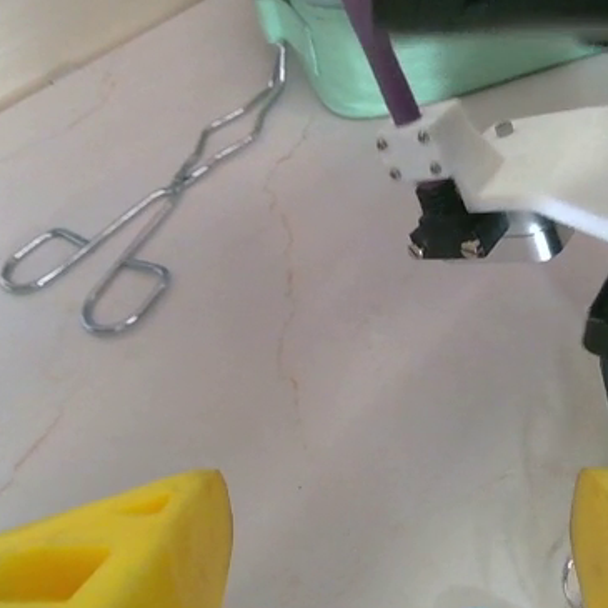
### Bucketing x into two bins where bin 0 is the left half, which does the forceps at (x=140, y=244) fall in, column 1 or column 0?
Column 0

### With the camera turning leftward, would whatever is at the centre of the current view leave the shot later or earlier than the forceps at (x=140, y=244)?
Earlier

